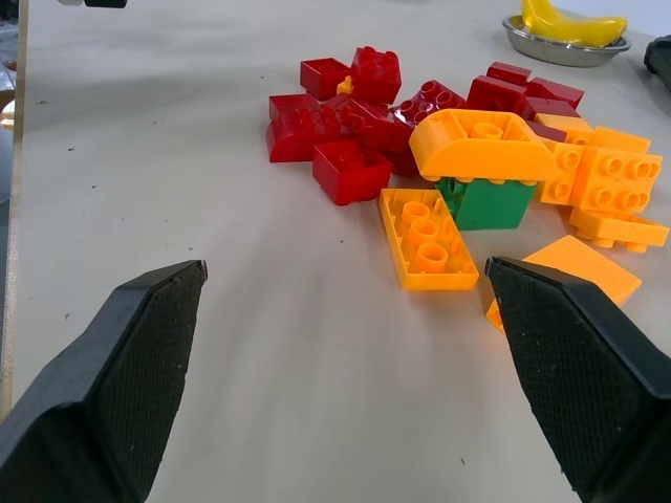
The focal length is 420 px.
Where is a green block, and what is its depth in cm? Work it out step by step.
Pixel: (480, 203)
Endpoints: (446, 203), (527, 206)
Span in pixels = sqrt((527 - 446)^2 + (206 - 203)^2) = 81 px
Real span ≈ 4.2 cm
Depth = focal length * real span / span in pixels = 420 * 4.2 / 81 = 21.8 cm
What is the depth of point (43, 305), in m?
0.155
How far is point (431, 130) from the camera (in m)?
0.188
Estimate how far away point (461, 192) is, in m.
0.197
